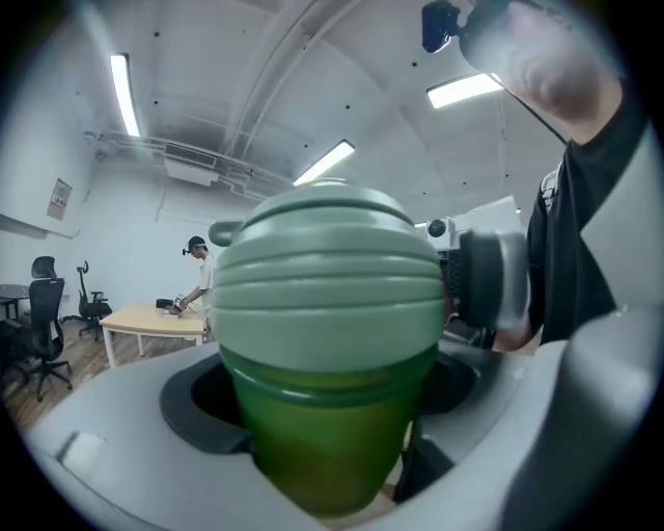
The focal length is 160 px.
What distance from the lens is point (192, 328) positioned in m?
1.11

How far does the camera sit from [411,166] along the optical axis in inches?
107.75

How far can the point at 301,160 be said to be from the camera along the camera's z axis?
284.6 cm

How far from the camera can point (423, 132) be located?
6.127 feet

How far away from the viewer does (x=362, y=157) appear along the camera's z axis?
2686mm

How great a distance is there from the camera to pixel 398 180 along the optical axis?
328.3 cm

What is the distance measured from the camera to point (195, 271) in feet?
7.96

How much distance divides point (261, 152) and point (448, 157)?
364.9 centimetres

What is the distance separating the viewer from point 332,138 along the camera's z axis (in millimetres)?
2271

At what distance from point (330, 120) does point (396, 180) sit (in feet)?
7.00

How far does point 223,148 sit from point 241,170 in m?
0.54

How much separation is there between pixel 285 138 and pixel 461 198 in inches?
176.99

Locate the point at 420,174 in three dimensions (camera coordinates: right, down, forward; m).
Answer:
(2.072, -1.968, 2.916)

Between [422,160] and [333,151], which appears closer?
[333,151]

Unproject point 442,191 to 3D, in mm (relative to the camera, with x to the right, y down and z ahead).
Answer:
(2949, -1839, 3284)

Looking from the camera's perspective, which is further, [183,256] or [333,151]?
[183,256]

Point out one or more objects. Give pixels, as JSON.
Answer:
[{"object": "travel cup", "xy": [316, 457]}]
